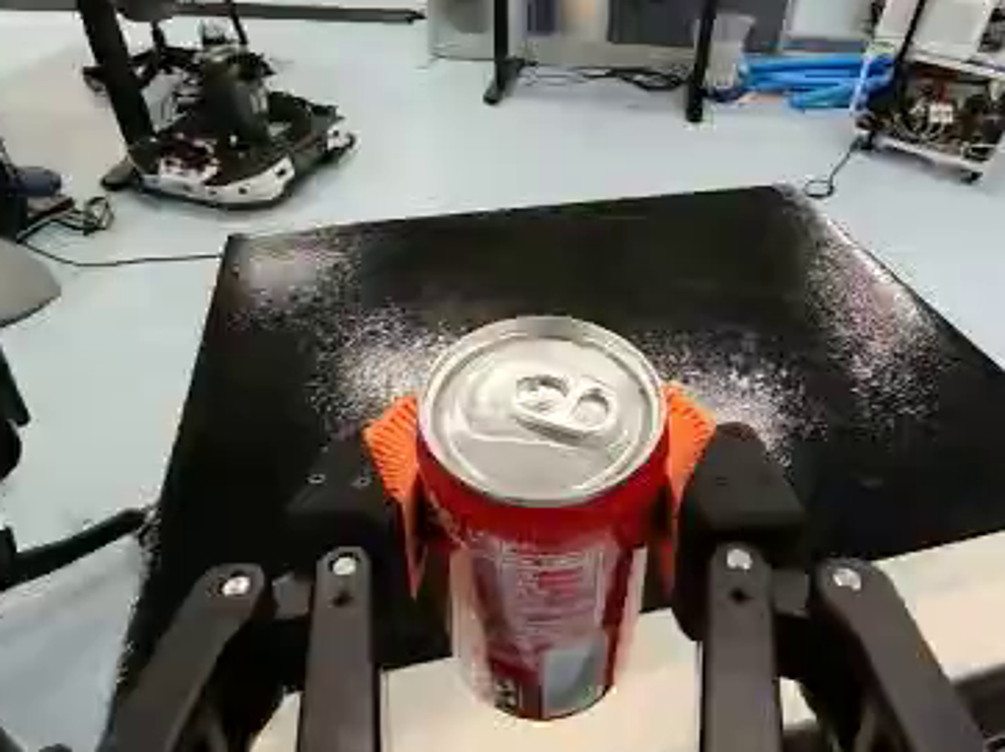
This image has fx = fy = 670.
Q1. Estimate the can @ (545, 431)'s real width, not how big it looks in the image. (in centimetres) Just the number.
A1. 4.6

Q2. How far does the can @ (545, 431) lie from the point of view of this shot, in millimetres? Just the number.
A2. 141

